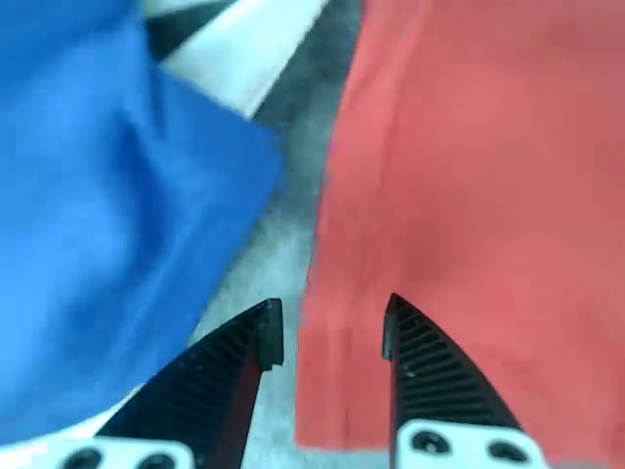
Depth reading at the spot at <327, 74>? No need to be exact.
5 in
The spot at <510, 29> and the spot at <588, 441>: which one is nearer to the camera?
the spot at <510, 29>
what is distance between the spot at <327, 74> and the spot at <588, 441>
No need to be exact.
6 in
Tell me how far into the scene the spot at <376, 163> sits, measured from the camera. No need to be exact.
5 in
Between the spot at <80, 304> and the spot at <273, 431>, how much farther out is the latter? No need to be exact.
3 in
Please report the distance between the lens and the spot at <475, 295>. No need to be exact.
6 in
Distance from the spot at <80, 304> to the spot at <376, 163>? No need to be exact.
3 in
